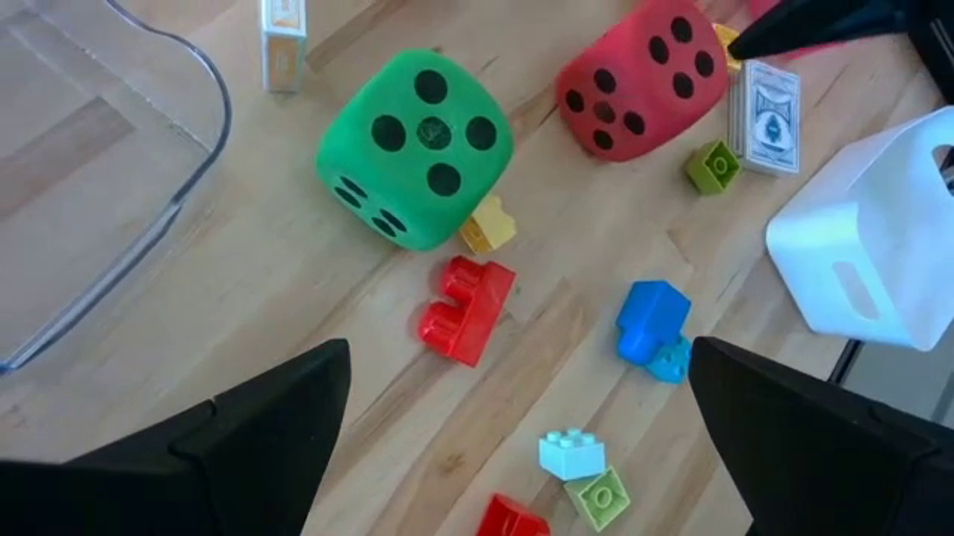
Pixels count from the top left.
If the image is rotated 180 degrees, which side of the green die at pixel x=415, y=151 does the red die at pixel x=641, y=87 end up on: right or left?
Answer: Left
Looking from the camera, on which side of the green die at pixel x=415, y=151 would you fail to find the red die at pixel x=641, y=87, left or right?
Answer: Left
Swiping the blue brick at pixel x=571, y=451 away from the gripper: right or left, from the camera's view?
Answer: Right
Measuring in pixels up from the bottom edge of the photo, is the small green brick at pixel x=598, y=493 at a lesser height than the green die at pixel x=415, y=151?
Answer: Yes
Suppose a grasp at the current spot misses the blue brick at pixel x=571, y=451. Seen from the camera, which side of the empty grasp is the blue brick at pixel x=571, y=451 on, left or right?
Answer: Right
